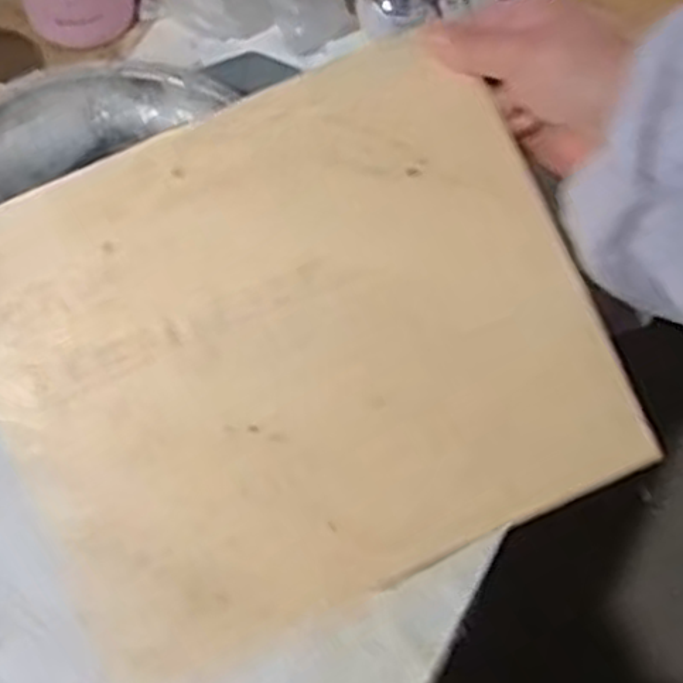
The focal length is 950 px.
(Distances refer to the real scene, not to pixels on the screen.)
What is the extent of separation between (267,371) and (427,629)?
0.17 meters

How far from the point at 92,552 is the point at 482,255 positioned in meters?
0.23

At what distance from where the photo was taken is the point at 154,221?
0.46 m

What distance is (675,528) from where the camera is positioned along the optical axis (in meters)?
1.25

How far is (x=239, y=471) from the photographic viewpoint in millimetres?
440

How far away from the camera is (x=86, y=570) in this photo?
42.6cm

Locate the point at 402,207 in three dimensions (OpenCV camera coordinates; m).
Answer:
(0.029, -0.063, 0.469)

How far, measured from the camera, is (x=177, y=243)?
0.46 metres

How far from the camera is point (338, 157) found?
0.47 meters

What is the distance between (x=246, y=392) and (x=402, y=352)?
7.7 cm

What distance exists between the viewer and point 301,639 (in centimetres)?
49.3

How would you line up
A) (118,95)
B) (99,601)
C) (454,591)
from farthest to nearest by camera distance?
(118,95) → (454,591) → (99,601)

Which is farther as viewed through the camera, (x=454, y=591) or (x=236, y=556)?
(x=454, y=591)

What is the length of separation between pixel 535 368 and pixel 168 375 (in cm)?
17.5

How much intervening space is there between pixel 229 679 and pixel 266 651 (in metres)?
0.02

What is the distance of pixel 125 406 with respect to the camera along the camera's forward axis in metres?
0.44

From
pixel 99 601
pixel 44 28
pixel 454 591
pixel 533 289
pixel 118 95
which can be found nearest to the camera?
pixel 99 601

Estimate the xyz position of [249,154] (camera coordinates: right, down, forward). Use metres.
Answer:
(-0.044, -0.087, 0.464)

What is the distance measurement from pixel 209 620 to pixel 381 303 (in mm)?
170

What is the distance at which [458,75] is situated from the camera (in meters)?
0.48

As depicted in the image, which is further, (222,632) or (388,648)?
(388,648)

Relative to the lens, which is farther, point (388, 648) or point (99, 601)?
point (388, 648)

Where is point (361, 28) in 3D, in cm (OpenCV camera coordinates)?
(1.3, -21.6, 69.7)
